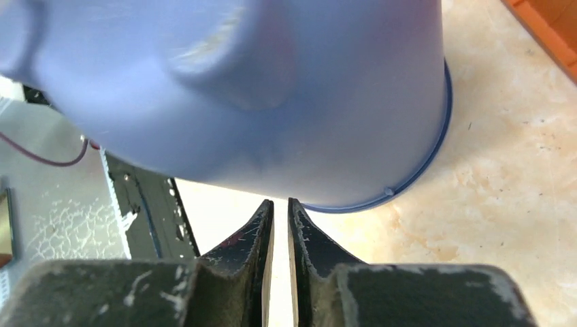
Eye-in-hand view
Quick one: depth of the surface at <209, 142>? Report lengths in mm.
121 mm
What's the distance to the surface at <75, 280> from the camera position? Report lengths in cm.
3.3 cm
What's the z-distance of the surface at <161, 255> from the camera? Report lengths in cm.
43.1 cm
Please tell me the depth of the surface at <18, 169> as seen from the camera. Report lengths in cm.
64.2 cm
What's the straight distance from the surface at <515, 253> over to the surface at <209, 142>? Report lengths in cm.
28.6 cm
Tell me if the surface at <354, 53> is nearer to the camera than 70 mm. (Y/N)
N
